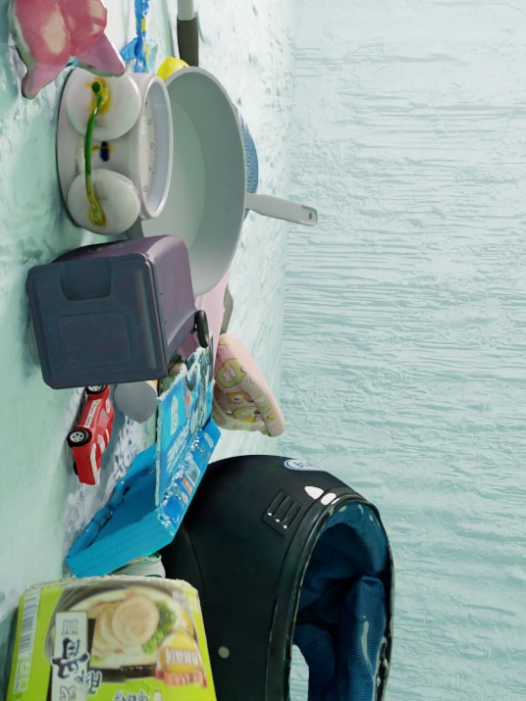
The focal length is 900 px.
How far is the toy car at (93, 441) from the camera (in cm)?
69.9
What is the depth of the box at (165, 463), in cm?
77.0
